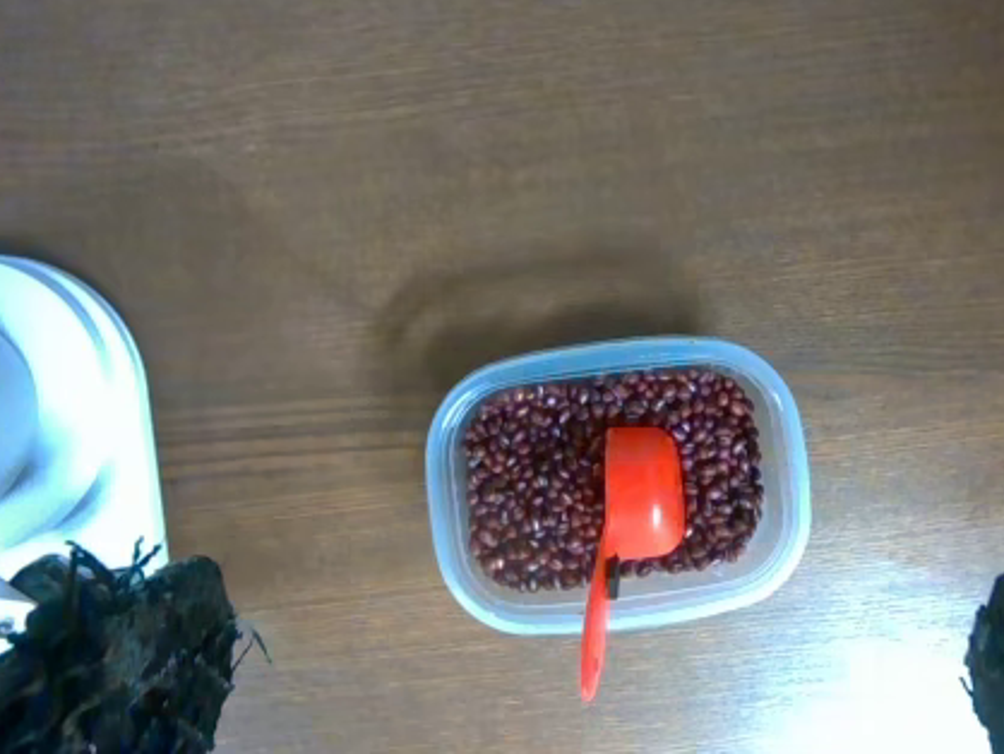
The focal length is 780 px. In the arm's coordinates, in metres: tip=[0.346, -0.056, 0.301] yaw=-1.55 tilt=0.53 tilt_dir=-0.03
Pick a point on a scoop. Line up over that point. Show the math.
Scoop: pixel (644, 474)
Spot straight below the gripper: (597, 456)
Offset right in the image ≈ 0.020 m
Offset up in the image ≈ -0.006 m
Image right, in the arm's axes = (cos(yaw), sin(yaw)) = (cos(-1.55), sin(-1.55)) = (0.021, -1.000)
Image up, in the arm's axes = (-sin(yaw), cos(yaw)) = (1.000, 0.021)
Move = offset right · image right + offset up · image up = 0.020 · (0.021, -1.000) + (-0.006) · (1.000, 0.021) = (-0.006, -0.020) m
Goal = tip + move = (0.346, -0.056) + (-0.006, -0.020) = (0.340, -0.076) m
Distance to move = √((-0.006)² + (-0.020)²) = 0.021 m
Lined up to begin with (within 0.02 m)? 0.021 ≥ 0.02, so no
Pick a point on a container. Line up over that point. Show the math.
Container: pixel (664, 599)
Spot straight below the gripper: (597, 456)
Offset right in the image ≈ 0.029 m
Offset up in the image ≈ -0.060 m
Image right, in the arm's axes = (cos(yaw), sin(yaw)) = (cos(-1.55), sin(-1.55)) = (0.021, -1.000)
Image up, in the arm's axes = (-sin(yaw), cos(yaw)) = (1.000, 0.021)
Move = offset right · image right + offset up · image up = 0.029 · (0.021, -1.000) + (-0.060) · (1.000, 0.021) = (-0.059, -0.030) m
Goal = tip + move = (0.346, -0.056) + (-0.059, -0.030) = (0.287, -0.086) m
Distance to move = √((-0.059)² + (-0.030)²) = 0.066 m
Lined up to begin with (within 0.02 m)? 0.066 ≥ 0.02, so no
